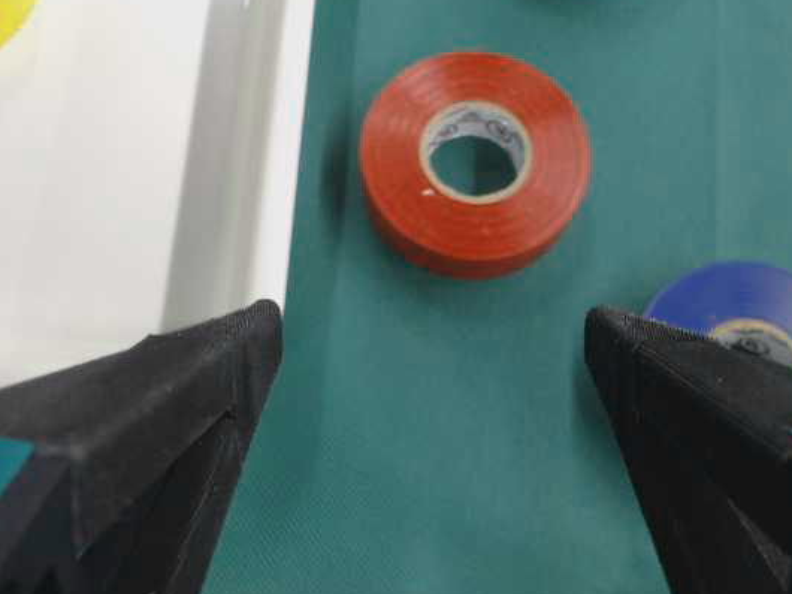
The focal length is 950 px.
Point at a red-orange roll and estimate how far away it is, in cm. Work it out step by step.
Position in the image: (453, 96)
Edges: (360, 165), (589, 165)
Apparent size = 589 - 360 = 229 px
Physical size ~ 7.4 cm
Depth = focal length * physical size / apparent size = 950 * 7.4 / 229 = 30.7 cm
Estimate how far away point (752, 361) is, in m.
0.123
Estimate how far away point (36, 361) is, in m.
0.292
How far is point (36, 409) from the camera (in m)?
0.105
